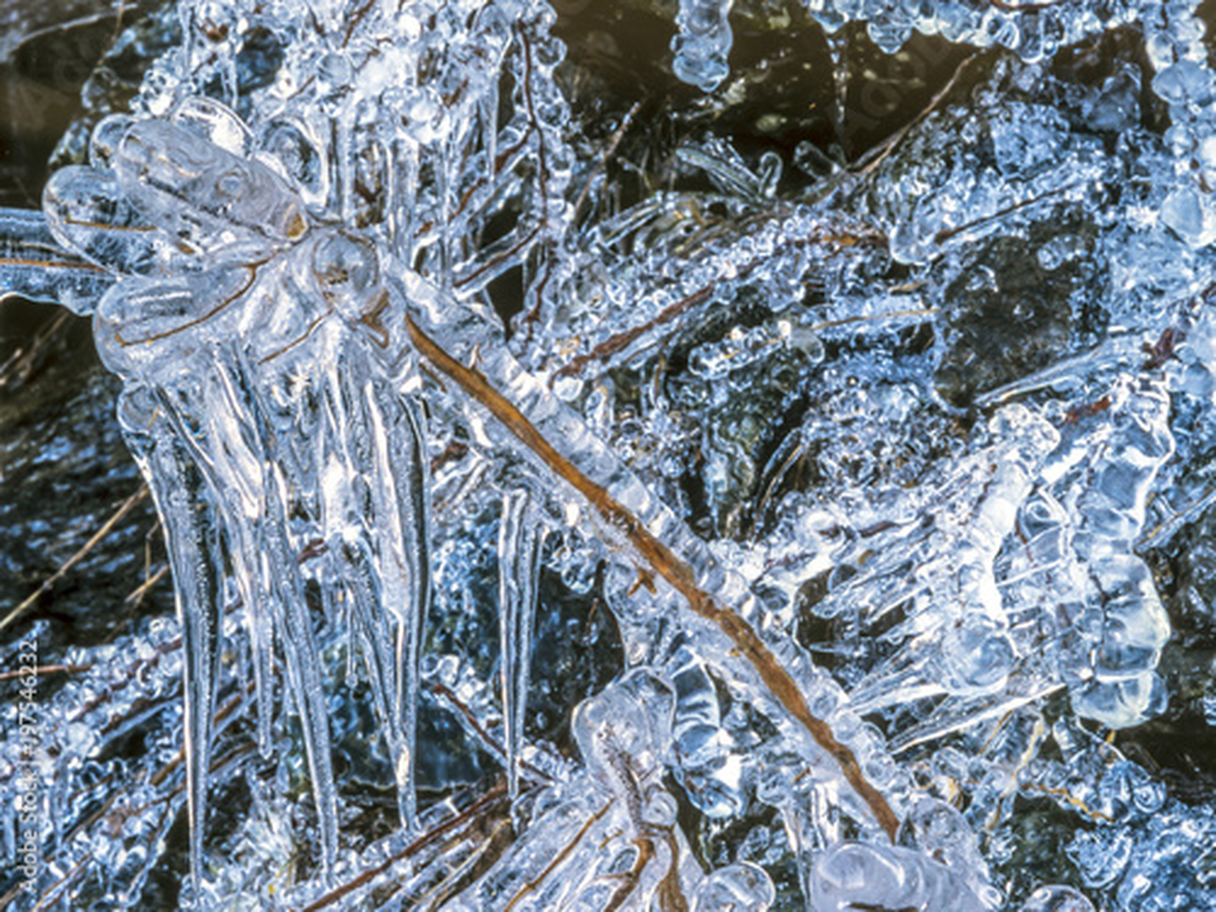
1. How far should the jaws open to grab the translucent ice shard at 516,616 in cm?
1.1 centimeters
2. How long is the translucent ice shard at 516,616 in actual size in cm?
9.8 centimeters
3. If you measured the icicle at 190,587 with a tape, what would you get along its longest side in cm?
14.2 centimeters
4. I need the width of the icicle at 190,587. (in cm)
1.3 centimeters
